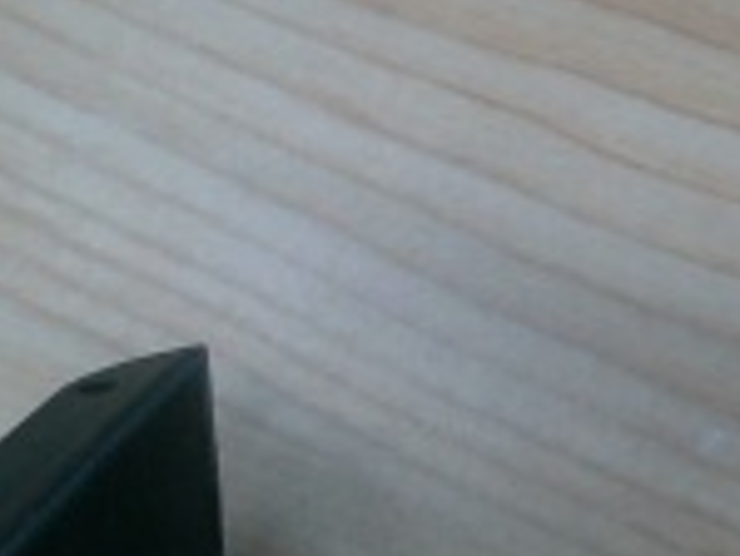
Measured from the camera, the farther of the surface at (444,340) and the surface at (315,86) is the surface at (315,86).
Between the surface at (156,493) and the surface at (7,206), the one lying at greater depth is the surface at (7,206).
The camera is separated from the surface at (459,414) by 11.0 centimeters.
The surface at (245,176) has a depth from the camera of 13.0 centimeters.
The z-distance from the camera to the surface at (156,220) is 12.8 centimeters.
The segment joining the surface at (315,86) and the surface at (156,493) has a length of 6.8 centimeters.
